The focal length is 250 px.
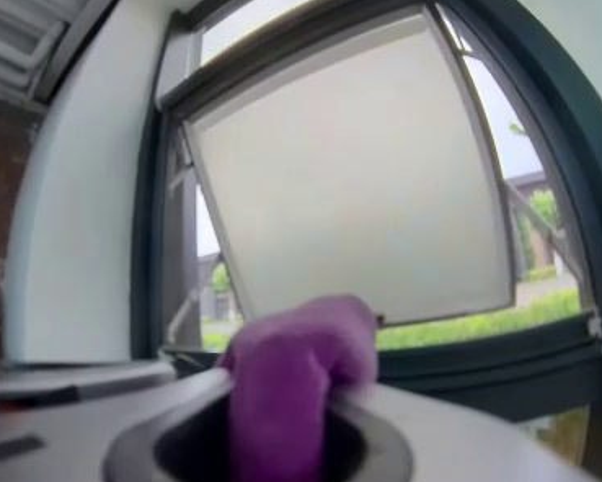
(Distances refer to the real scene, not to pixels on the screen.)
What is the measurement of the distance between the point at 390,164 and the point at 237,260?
53.4cm

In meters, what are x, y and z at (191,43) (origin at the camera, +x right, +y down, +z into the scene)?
(-0.473, -0.936, 0.905)

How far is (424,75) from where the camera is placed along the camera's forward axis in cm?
52.7

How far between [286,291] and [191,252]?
1.016 feet

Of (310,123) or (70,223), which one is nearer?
(70,223)

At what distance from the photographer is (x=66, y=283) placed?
0.364 m

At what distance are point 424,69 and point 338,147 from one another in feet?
0.975

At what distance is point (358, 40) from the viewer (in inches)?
21.09

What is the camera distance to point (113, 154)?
52.7 centimetres

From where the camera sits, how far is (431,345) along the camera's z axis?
296mm

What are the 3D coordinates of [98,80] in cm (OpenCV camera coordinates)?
(-55.4, -47.2, 48.9)

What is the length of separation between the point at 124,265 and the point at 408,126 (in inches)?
30.63

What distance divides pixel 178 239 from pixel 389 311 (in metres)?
0.598

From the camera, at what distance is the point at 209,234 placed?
78.4cm

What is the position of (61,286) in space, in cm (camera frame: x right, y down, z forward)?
(-48.0, 9.0, 35.2)

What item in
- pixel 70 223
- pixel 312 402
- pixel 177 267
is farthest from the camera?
pixel 177 267

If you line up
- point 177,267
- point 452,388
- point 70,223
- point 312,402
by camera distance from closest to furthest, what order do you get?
point 312,402 → point 452,388 → point 70,223 → point 177,267

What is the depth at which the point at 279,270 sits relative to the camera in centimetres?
73.3

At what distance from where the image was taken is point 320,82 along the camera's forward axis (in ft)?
2.025

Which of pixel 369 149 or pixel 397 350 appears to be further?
pixel 369 149

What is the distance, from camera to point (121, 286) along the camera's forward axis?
49.2 centimetres

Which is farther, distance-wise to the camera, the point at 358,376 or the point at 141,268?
the point at 141,268

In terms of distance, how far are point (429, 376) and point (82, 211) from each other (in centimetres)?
71.8
